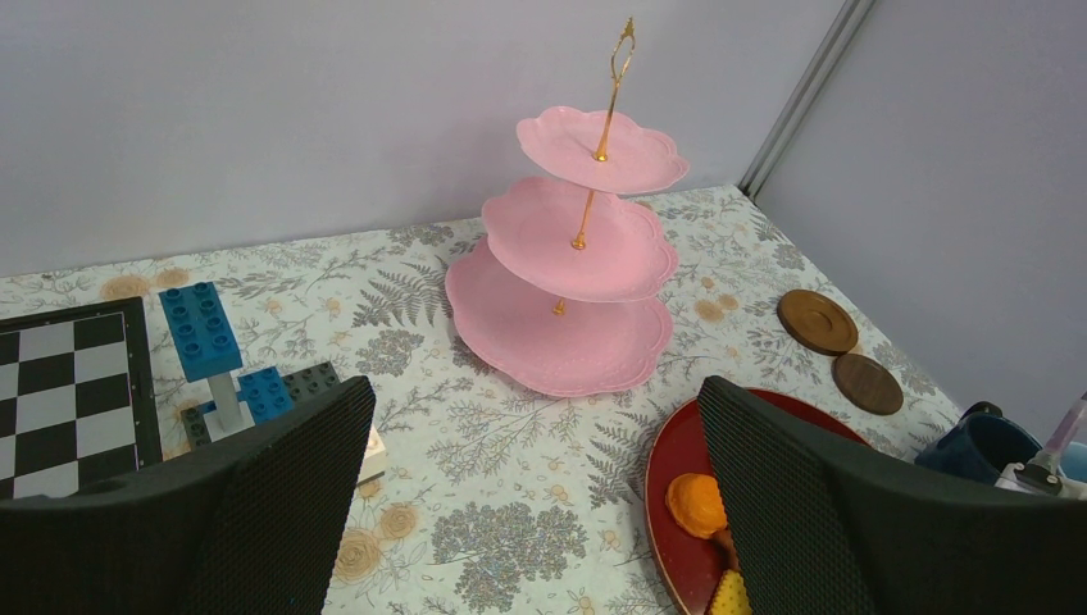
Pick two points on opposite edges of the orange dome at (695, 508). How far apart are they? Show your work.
Physical size ≈ 5.8 cm
Edges: (685, 474), (705, 539)
Size in pixels = √((705 − 685)² + (539 − 474)²) = 68 px
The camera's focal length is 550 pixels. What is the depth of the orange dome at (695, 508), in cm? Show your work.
Distance from the camera = focal length × physical size / size in pixels = 550 × 5.8 / 68 = 46.9 cm
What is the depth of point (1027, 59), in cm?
62.4
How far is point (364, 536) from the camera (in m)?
0.44
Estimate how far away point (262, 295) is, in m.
0.57
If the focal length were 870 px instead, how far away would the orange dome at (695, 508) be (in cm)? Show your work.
Distance from the camera = focal length × physical size / size in pixels = 870 × 5.8 / 68 = 74.2 cm
